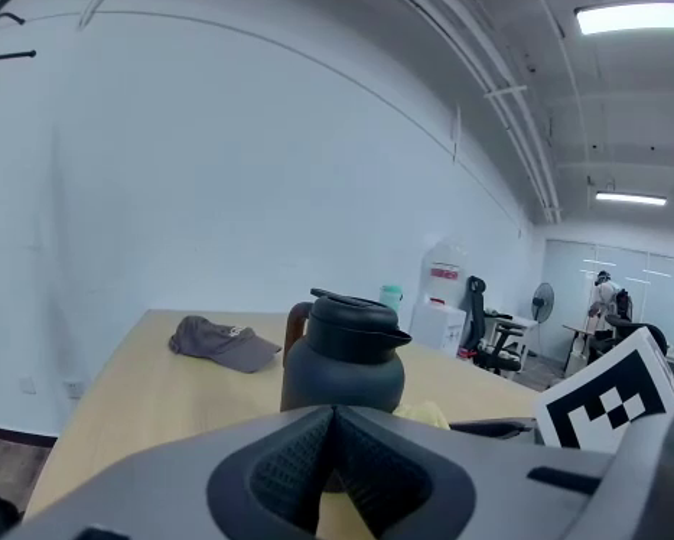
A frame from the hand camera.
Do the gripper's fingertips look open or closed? Closed at the tips
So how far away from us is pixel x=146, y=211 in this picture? 0.718 meters from the camera.
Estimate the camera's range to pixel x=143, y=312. Close to 0.729 meters.
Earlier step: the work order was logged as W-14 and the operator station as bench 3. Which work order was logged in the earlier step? Work order W-14
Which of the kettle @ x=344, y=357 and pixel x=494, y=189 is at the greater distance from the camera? Pixel x=494, y=189.
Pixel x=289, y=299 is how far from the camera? Close to 1.082 meters.
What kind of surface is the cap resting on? The cap is resting on a light wood-coloured table.
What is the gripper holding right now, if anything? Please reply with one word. Nothing
